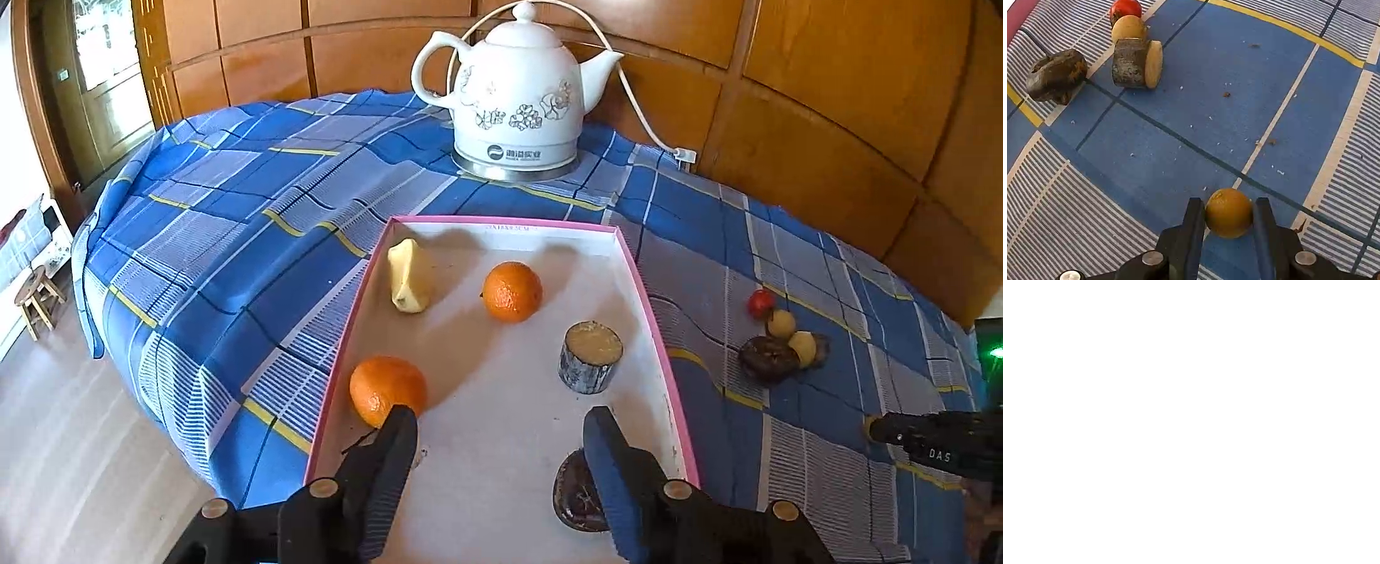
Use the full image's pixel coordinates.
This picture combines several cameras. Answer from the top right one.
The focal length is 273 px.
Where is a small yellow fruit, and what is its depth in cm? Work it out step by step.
Location: (1229, 213)
Endpoints: (1229, 187), (1229, 238)
Size in the image = 238 - 187 = 51 px
Physical size ≈ 2.4 cm
Depth = focal length · physical size / size in the image = 273 · 2.4 / 51 = 12.8 cm
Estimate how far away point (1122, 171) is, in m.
0.146
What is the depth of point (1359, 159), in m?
0.141
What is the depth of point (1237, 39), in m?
0.182
